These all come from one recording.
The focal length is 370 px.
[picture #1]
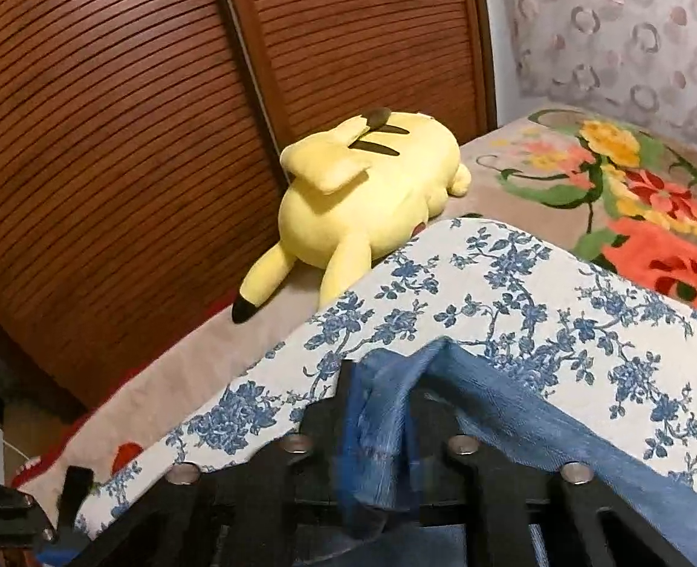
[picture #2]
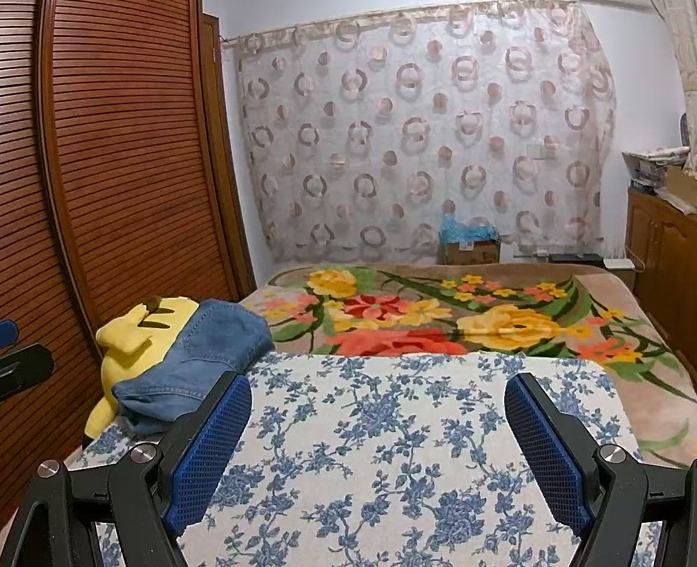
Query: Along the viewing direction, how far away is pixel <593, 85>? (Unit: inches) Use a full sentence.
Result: Pixel <593, 85> has a depth from the camera of 59.0 inches.
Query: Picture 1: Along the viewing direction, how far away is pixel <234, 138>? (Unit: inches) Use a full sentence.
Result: The distance between the lens and pixel <234, 138> is 28.5 inches.
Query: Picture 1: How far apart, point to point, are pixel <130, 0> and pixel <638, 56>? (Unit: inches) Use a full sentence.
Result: The Euclidean distance from pixel <130, 0> to pixel <638, 56> measures 71.0 inches.
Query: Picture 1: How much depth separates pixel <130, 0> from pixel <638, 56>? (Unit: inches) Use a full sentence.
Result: Relative to the camera, pixel <638, 56> is deeper than pixel <130, 0> by 23.2 inches.
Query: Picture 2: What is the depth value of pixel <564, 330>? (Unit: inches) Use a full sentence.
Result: From where the picture was taken, pixel <564, 330> is about 38.2 inches away.
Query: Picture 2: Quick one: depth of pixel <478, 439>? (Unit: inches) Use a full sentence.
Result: The z-distance from the camera to pixel <478, 439> is 15.5 inches.
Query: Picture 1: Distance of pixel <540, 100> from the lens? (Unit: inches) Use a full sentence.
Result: The image puts pixel <540, 100> at a depth of 62.6 inches.
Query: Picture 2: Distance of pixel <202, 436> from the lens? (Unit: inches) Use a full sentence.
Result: Relative to the camera, pixel <202, 436> sits at a depth of 3.7 inches.
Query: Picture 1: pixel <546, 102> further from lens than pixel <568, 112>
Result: yes
